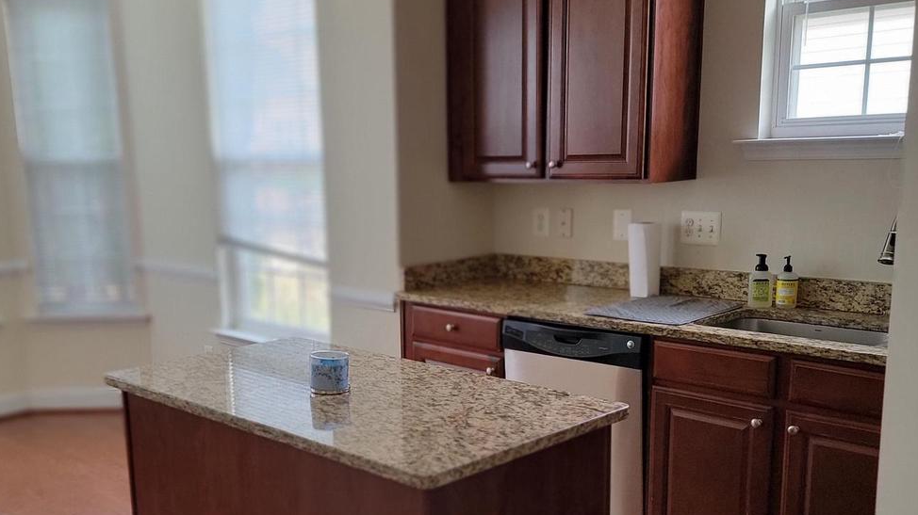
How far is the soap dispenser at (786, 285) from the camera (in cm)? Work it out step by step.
Edge pixels: (787, 255), (785, 308)
True size: about 18.5 cm
Apparent size = sqrt((787 - 785)^2 + (308 - 255)^2) = 53 px
Focal length: about 1000 px
Distance from the camera = focal length * true size / apparent size = 1000 * 18.5 / 53 = 349.1 cm
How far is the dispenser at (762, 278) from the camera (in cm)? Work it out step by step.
Edge pixels: (761, 253), (761, 308)
True size: about 19.7 cm
Apparent size = 308 - 253 = 55 px
Distance from the camera = focal length * true size / apparent size = 1000 * 19.7 / 55 = 358.2 cm
